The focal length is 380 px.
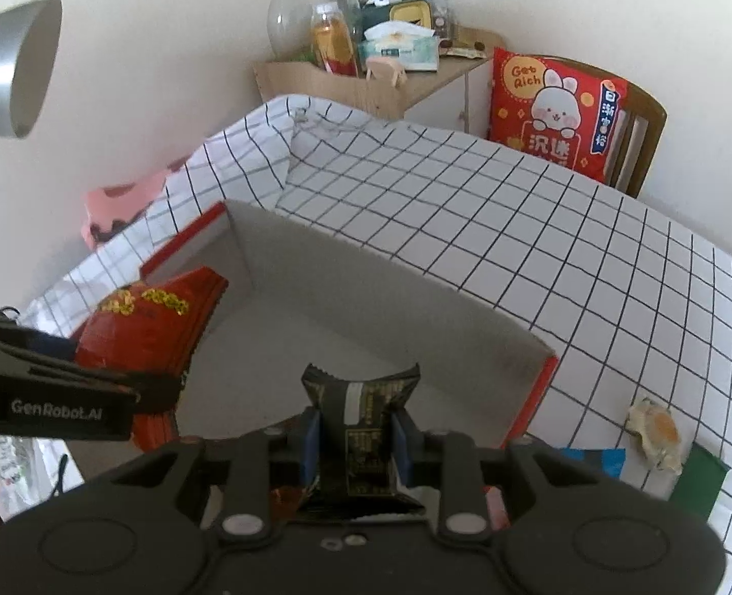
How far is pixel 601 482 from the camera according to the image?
60 millimetres

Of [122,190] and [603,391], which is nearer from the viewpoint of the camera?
[603,391]

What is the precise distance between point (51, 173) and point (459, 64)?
835 mm

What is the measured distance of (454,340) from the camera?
0.231 meters

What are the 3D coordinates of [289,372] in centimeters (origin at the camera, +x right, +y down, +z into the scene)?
(-6.4, 6.2, 30.6)

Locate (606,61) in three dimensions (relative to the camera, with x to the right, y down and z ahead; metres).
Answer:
(0.625, -0.633, 0.694)

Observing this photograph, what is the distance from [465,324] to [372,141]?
0.409 meters

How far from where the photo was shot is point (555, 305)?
1.053ft

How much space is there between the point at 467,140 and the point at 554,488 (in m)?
0.545

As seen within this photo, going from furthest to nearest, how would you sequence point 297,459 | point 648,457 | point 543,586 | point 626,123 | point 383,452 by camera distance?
point 626,123 → point 648,457 → point 383,452 → point 297,459 → point 543,586

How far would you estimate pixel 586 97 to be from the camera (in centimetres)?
71.8

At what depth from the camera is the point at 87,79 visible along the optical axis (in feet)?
1.349

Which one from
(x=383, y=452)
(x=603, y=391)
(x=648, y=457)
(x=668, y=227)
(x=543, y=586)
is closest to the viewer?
(x=543, y=586)

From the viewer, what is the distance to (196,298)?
190 mm

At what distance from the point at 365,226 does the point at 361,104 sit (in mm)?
308

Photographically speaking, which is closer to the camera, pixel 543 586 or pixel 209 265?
pixel 543 586

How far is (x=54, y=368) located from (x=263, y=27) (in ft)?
2.652

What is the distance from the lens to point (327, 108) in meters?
0.591

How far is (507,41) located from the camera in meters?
0.834

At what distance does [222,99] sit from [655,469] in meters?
0.861

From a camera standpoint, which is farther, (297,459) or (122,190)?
(122,190)

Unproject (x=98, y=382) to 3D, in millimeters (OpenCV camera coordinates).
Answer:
(-95, 28, 107)

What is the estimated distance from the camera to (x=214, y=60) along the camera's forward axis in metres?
0.586
